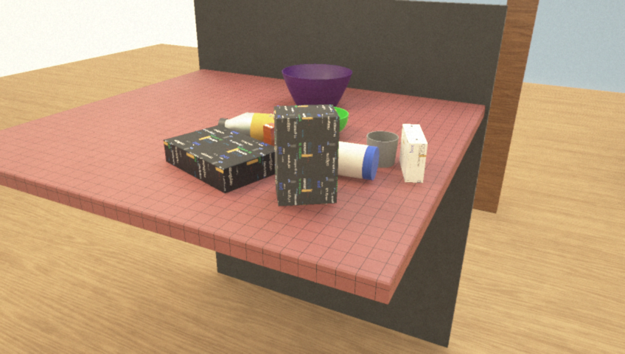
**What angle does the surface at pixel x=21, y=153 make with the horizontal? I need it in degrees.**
0°.

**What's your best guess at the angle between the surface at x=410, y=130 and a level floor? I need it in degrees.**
1°.

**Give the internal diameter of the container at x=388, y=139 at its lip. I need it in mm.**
52 mm.

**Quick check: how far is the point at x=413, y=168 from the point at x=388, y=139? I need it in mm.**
107 mm.

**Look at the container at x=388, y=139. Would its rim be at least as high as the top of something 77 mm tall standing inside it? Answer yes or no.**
No.

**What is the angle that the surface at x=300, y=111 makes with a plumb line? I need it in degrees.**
90°.

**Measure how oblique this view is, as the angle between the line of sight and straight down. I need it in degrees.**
65°.

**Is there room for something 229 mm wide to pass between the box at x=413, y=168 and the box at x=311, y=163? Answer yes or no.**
No.

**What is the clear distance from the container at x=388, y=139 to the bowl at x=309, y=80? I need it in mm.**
261 mm.

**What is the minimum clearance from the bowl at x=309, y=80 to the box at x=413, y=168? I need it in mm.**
290 mm.

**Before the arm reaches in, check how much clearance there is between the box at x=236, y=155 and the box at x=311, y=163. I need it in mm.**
40 mm.

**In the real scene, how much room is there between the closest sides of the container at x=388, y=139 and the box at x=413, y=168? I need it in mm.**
6 mm.

